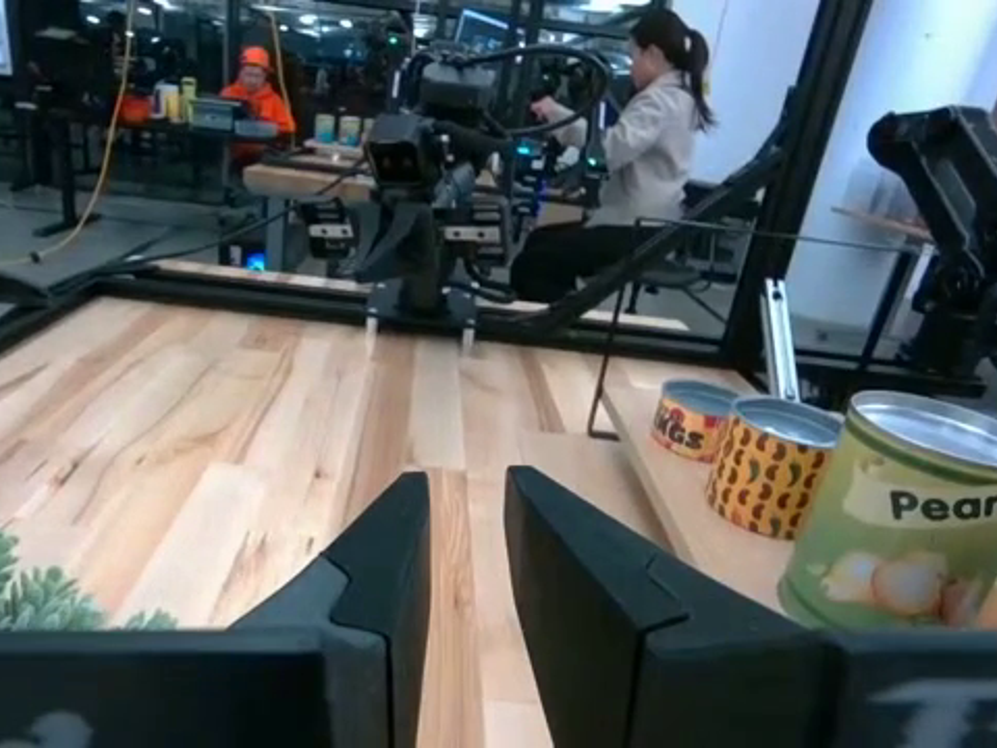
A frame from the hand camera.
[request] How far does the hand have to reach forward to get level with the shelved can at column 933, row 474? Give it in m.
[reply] about 0.128 m
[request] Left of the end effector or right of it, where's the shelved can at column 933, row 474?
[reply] right
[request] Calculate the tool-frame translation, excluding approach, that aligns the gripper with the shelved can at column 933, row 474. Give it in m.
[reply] right by 0.190 m and down by 0.063 m
